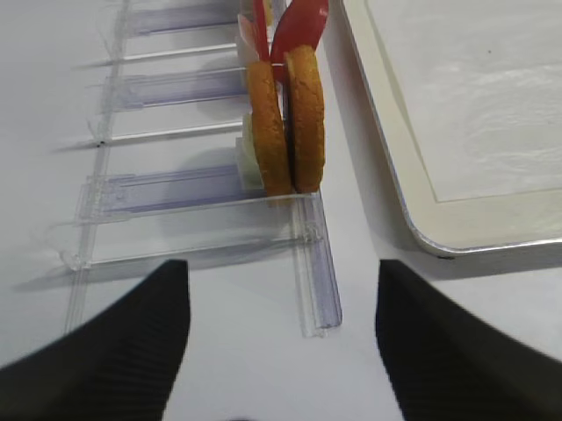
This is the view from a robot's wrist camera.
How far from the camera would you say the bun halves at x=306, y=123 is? roughly 0.248 m
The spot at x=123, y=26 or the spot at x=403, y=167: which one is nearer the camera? the spot at x=403, y=167
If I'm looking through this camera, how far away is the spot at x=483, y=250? roughly 0.290 m
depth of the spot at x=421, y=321 roughly 0.087 m
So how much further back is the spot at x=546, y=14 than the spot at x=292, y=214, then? roughly 0.107 m
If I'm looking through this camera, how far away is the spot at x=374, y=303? roughly 0.284 m
